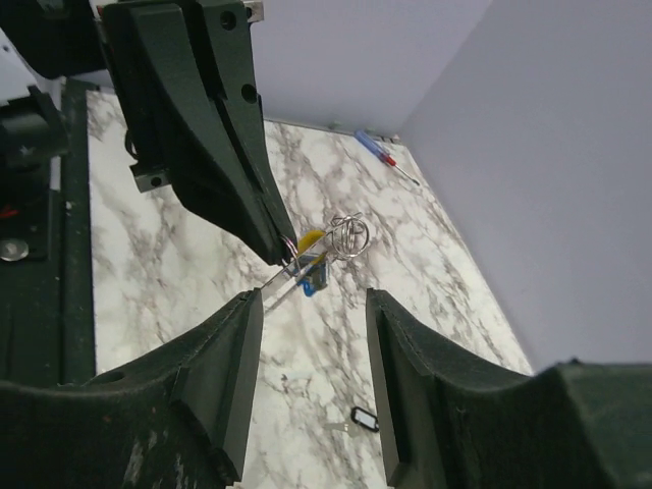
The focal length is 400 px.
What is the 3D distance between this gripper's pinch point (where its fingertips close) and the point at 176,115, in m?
0.105

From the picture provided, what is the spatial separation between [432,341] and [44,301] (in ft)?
1.591

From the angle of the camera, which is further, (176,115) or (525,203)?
(525,203)

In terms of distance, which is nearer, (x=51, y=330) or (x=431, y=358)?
(x=431, y=358)

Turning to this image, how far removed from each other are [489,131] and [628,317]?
433 millimetres

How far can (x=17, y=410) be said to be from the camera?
39mm

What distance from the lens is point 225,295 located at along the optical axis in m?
0.542

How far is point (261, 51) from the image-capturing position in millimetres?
751

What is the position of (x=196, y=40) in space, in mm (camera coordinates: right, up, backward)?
(-64, 99, -190)

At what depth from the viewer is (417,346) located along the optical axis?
0.290 feet

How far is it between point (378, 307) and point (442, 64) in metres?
0.946

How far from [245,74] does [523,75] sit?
75.4 cm

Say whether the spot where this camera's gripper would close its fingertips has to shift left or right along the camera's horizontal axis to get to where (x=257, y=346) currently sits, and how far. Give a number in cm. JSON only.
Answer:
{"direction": "left", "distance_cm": 1.9}

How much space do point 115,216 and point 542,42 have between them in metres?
0.790

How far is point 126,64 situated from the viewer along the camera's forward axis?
17.9cm

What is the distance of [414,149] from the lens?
102.1 centimetres

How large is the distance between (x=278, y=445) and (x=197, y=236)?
0.300 meters

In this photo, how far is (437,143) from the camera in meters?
0.955

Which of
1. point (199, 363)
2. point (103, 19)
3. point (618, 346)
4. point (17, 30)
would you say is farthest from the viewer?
point (618, 346)

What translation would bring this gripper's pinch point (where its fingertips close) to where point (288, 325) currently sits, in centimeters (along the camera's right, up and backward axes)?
(-5.1, -9.0, -41.0)

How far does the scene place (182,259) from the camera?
1.784 feet

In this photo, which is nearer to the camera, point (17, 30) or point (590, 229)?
point (17, 30)

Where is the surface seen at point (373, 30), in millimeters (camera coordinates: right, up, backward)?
(88, 433, -790)

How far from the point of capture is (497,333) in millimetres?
758

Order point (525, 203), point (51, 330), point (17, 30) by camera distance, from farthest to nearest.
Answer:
point (525, 203) → point (51, 330) → point (17, 30)

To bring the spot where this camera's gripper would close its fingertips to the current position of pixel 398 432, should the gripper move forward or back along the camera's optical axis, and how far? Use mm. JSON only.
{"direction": "back", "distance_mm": 62}

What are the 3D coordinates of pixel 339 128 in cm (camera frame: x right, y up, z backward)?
(2.5, 28.4, -95.7)
